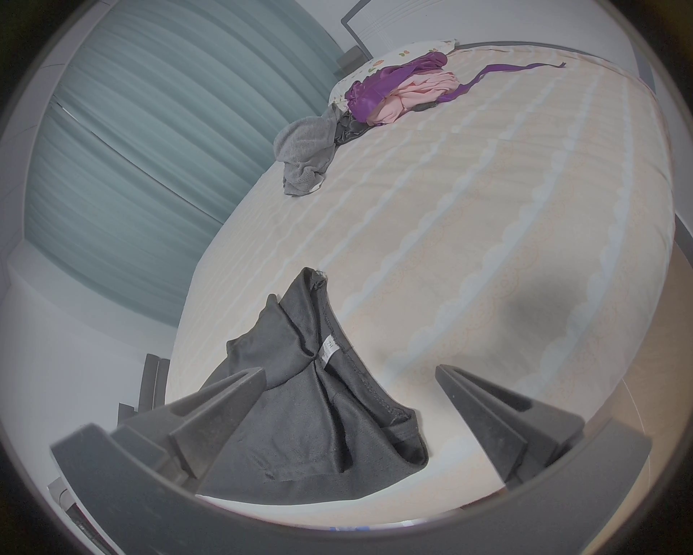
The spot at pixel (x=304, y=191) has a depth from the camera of 376 mm.
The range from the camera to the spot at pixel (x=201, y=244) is 1455 mm.
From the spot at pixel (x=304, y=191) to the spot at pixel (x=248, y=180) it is 1300 mm.
